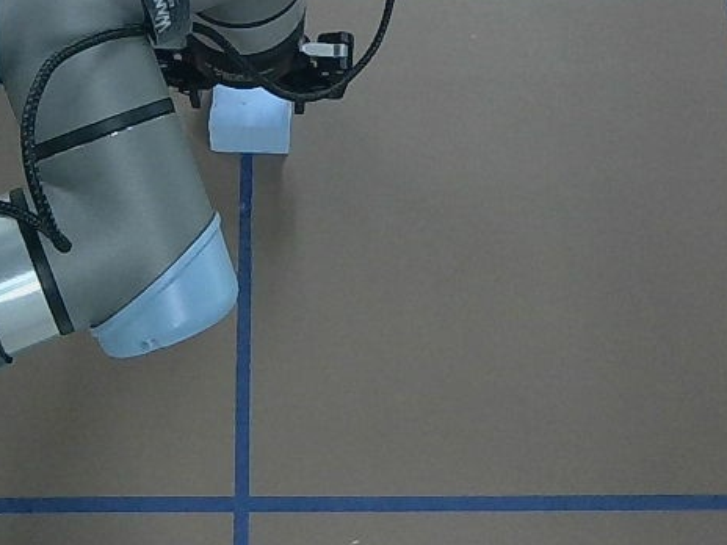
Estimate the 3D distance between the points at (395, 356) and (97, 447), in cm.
22.1
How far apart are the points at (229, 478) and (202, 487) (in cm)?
2.0
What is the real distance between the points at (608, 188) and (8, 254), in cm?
51.1
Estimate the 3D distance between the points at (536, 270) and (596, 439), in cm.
12.6
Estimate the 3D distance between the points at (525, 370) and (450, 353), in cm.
5.5
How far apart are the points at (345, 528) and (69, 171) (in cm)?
38.2
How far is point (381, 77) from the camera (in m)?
0.873
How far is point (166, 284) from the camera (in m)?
0.511
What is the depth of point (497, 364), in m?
0.794
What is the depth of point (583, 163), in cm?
85.1
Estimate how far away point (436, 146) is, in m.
0.851
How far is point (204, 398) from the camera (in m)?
0.783
